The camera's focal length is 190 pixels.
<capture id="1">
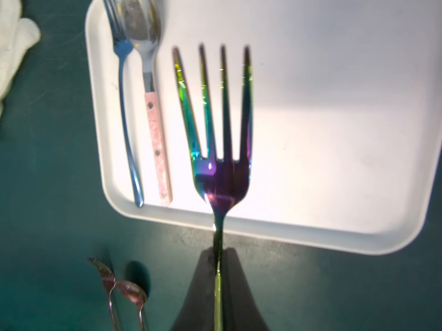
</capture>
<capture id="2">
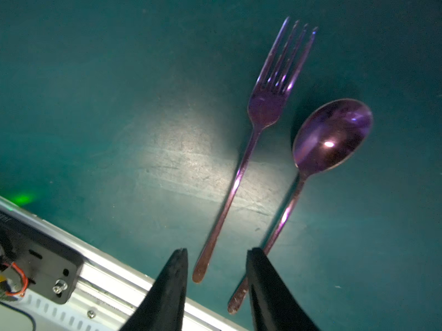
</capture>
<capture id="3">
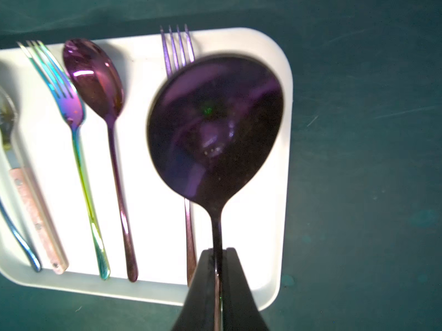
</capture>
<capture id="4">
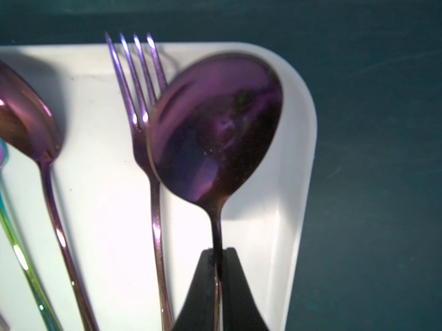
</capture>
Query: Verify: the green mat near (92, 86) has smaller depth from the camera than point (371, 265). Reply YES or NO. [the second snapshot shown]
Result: YES.
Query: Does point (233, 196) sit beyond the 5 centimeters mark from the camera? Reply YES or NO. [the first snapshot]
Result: YES.
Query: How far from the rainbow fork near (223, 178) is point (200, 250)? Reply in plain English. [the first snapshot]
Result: 15.6 centimeters or so.
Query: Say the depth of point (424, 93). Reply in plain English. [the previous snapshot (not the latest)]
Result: 12.8 centimeters, roughly.
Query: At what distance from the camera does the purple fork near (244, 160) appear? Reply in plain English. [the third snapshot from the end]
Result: 14.6 centimeters or so.
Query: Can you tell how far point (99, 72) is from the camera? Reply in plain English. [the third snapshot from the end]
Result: The camera is 13.4 centimeters from point (99, 72).
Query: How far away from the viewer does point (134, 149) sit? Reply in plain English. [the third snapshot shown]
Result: Estimated at 15.6 centimeters.
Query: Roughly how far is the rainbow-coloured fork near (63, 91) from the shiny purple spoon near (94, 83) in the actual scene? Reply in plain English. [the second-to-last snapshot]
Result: It's about 3.8 centimeters.
